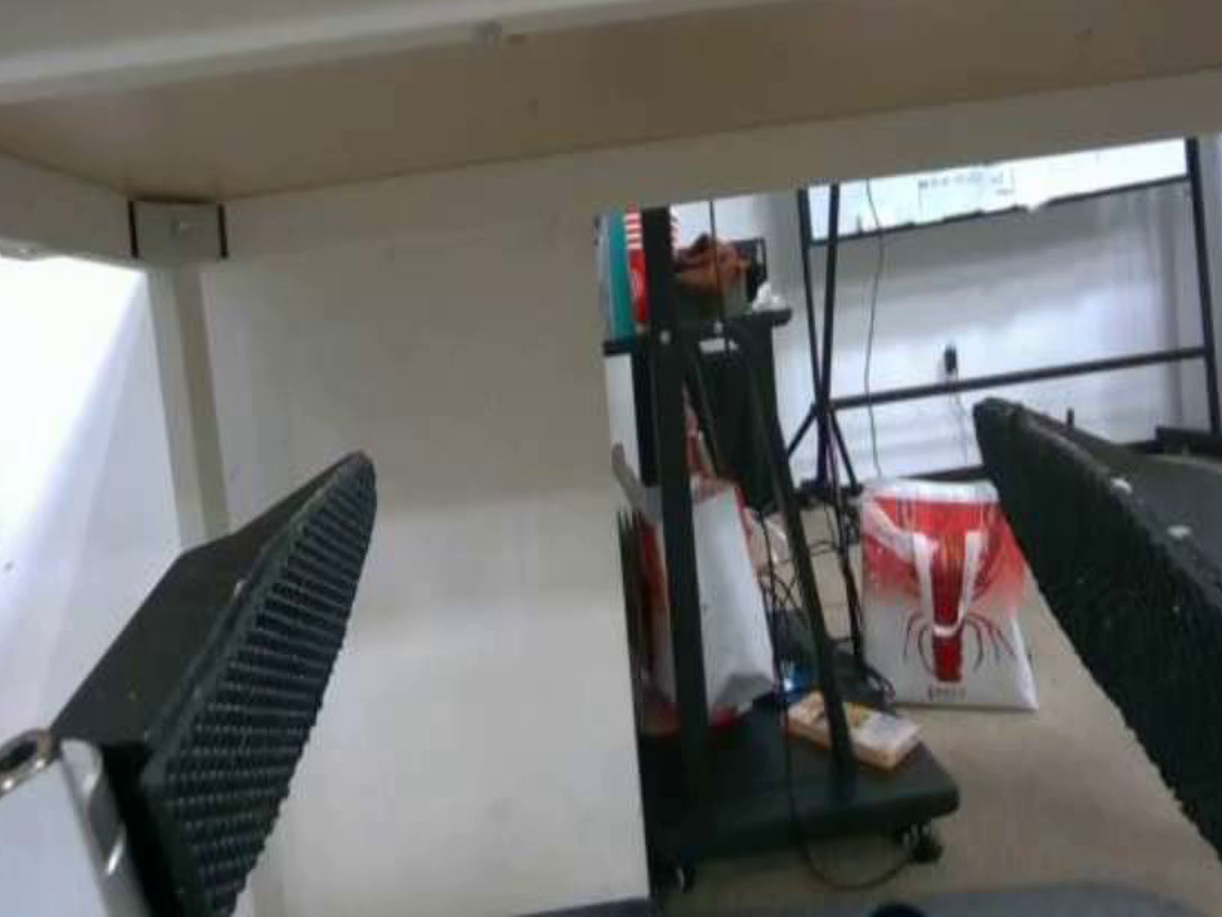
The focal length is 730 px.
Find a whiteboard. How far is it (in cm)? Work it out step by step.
Position in the image: (894, 206)
Edge pixels: (841, 209), (1185, 162)
Apparent size = √((1185 − 841)² + (209 − 162)²) = 347 px
Physical size ≈ 130.5 cm
Distance from the camera = focal length × physical size / apparent size = 730 × 130.5 / 347 = 274.5 cm
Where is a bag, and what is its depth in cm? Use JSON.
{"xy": [945, 571], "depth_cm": 129.0}
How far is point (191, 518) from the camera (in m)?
0.74
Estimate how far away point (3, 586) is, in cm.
84.0
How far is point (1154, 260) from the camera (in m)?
2.98
